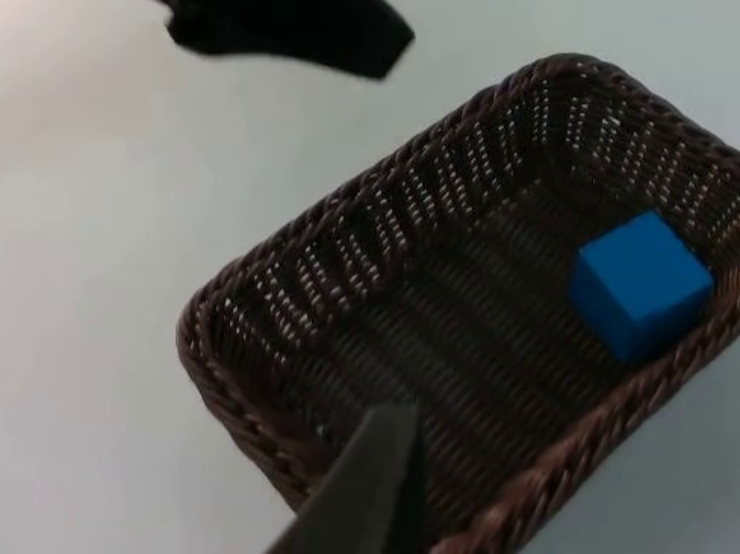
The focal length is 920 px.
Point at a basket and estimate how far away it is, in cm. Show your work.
Location: (415, 288)
Endpoints: (368, 169), (625, 437)
Span in pixels = √((625 - 368)² + (437 - 169)²) = 371 px
Actual span ≈ 18.9 cm
Depth = focal length × actual span / span in pixels = 920 × 18.9 / 371 = 46.9 cm
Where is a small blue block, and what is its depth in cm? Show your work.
Location: (640, 289)
Endpoints: (591, 326), (685, 245)
Span in pixels = √((685 - 591)² + (326 - 245)²) = 124 px
Actual span ≈ 6.7 cm
Depth = focal length × actual span / span in pixels = 920 × 6.7 / 124 = 49.7 cm
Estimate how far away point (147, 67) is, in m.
0.626
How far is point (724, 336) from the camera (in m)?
0.440
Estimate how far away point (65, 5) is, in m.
0.660
